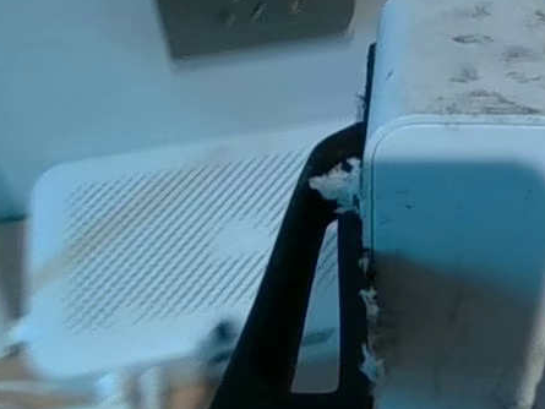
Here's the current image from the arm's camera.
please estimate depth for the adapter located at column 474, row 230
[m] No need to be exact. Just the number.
0.09

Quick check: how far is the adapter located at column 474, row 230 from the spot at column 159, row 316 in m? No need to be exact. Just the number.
0.29

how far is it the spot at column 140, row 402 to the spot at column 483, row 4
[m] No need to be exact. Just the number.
0.30

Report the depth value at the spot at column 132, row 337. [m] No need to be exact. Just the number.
0.36

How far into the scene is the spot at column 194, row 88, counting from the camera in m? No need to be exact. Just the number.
0.39

